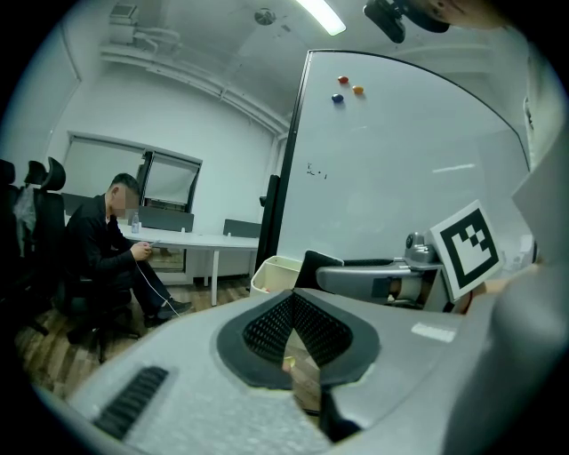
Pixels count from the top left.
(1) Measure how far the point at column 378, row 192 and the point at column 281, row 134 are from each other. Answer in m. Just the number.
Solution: 2.758
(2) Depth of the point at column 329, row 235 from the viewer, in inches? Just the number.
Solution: 9.8
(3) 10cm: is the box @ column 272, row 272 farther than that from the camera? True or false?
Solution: true
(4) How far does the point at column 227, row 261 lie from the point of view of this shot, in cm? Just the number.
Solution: 204.1
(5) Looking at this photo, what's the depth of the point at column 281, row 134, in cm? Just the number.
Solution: 233.6
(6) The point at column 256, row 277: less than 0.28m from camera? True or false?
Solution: true
